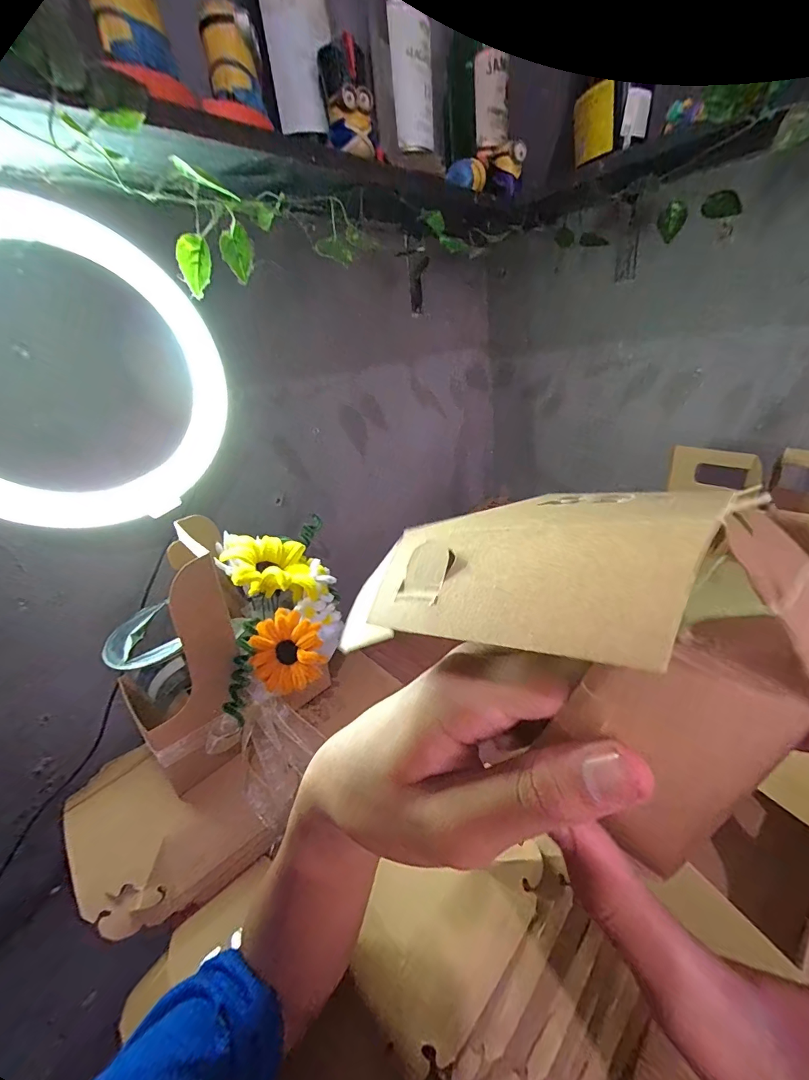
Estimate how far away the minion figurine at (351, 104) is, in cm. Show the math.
Opposite edges: (343, 32), (366, 159)
Real size ~ 12.6 cm
Apparent size = sqrt((366 - 343)**2 + (159 - 32)**2) = 129 px
Focal length ~ 410 px
Depth = focal length * real size / apparent size = 410 * 12.6 / 129 = 40.0 cm
